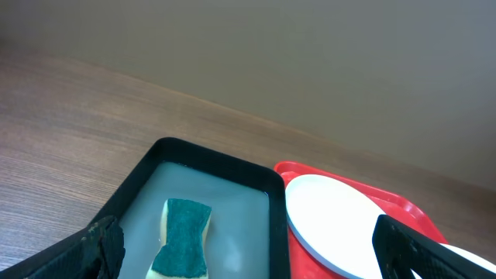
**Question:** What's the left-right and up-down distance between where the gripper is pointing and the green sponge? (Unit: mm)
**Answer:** 61 mm to the left, 122 mm down.

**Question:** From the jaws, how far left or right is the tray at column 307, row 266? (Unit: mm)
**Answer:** 70 mm to the right.

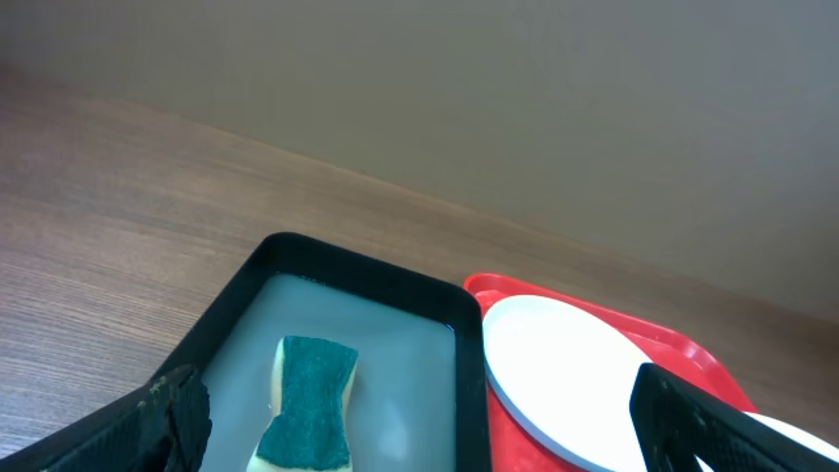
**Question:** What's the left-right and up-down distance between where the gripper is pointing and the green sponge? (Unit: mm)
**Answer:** 60 mm to the left, 122 mm down.

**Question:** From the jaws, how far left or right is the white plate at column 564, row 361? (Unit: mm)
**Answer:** 135 mm to the right.

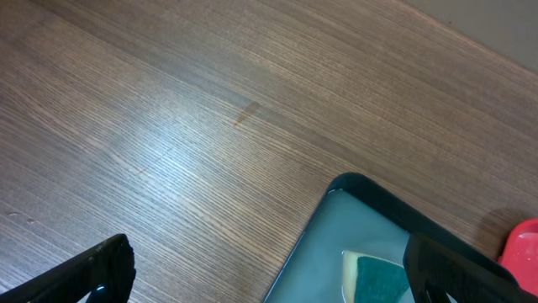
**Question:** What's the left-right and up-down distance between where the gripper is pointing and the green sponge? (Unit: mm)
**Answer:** 89 mm to the right, 125 mm down.

